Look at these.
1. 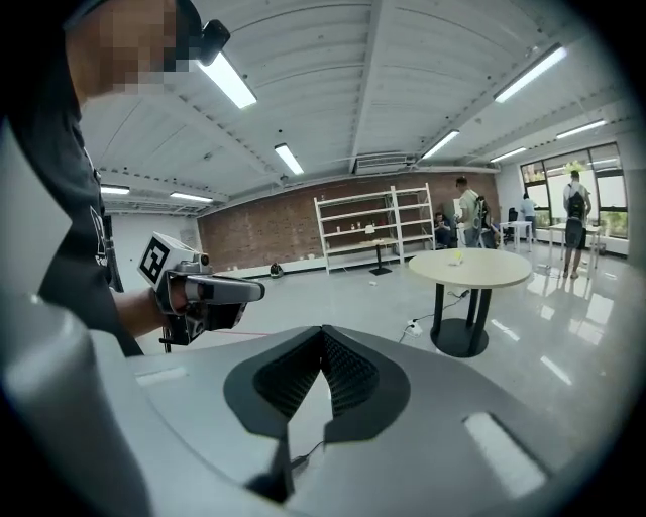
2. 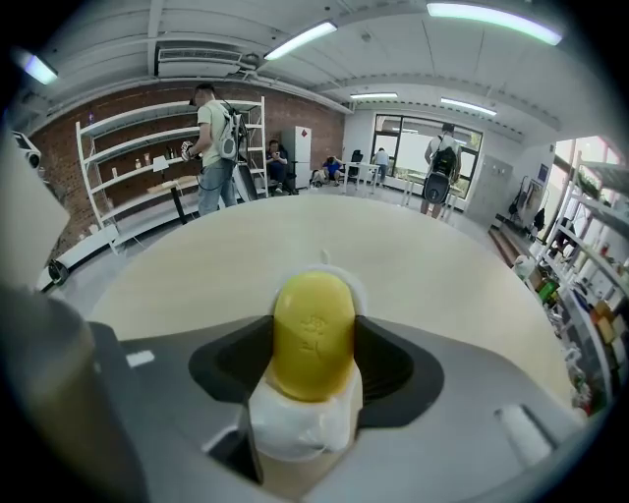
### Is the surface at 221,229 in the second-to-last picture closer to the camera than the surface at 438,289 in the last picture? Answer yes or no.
No.

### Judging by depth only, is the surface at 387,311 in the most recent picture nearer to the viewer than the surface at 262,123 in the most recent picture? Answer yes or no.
Yes.

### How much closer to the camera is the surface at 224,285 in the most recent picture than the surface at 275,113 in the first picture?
1.44 m.

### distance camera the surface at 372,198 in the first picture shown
About 4.13 m.

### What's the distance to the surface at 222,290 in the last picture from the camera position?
About 0.20 m.

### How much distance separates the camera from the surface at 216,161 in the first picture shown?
About 2.40 m.

